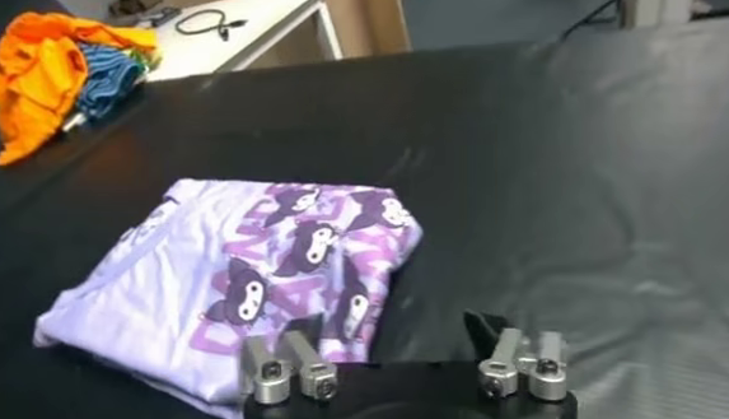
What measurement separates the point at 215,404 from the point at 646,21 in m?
1.24

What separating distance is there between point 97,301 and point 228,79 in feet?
1.66

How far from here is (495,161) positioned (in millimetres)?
358

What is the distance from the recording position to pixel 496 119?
0.40m

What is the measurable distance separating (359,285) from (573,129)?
0.783ft

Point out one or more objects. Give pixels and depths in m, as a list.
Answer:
- T-shirt (246, 282): 0.286 m

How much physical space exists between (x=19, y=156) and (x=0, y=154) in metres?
0.05

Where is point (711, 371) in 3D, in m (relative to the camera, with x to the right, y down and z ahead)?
(0.167, 0.077, 0.192)

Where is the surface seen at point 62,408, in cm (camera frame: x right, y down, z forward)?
(-21.8, 14.4, 30.1)

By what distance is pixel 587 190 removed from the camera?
30.1 centimetres

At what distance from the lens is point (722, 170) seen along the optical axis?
0.28m

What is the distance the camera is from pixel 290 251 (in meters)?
0.29

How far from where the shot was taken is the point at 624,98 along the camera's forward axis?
36.5cm

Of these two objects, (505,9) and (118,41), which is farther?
(505,9)

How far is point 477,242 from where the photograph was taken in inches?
11.69

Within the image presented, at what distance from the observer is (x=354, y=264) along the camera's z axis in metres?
0.26

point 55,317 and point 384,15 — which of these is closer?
point 55,317

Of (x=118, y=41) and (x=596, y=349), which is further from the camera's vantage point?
(x=118, y=41)
